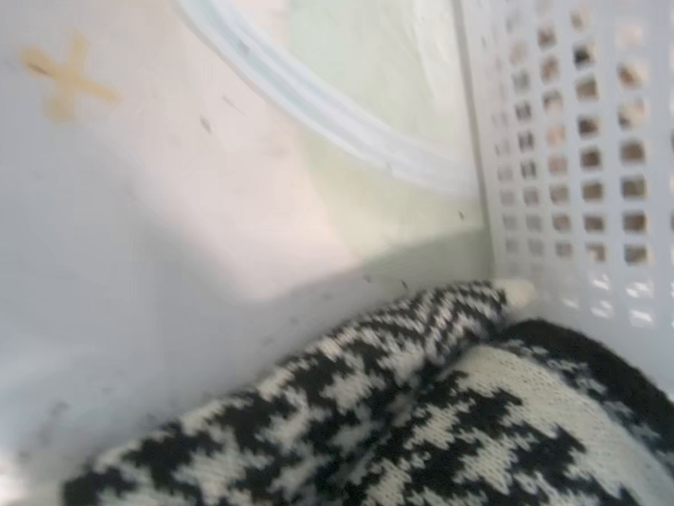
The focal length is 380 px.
From the lens, the spot at <417, 263> is about 18 cm away.
The distance between the lens and the spot at <659, 475> is 10 cm.
As the crow flies, the spot at <209, 167> to the spot at <417, 263> is 10 cm.
The photo places the spot at <53, 420> at a depth of 10 cm.
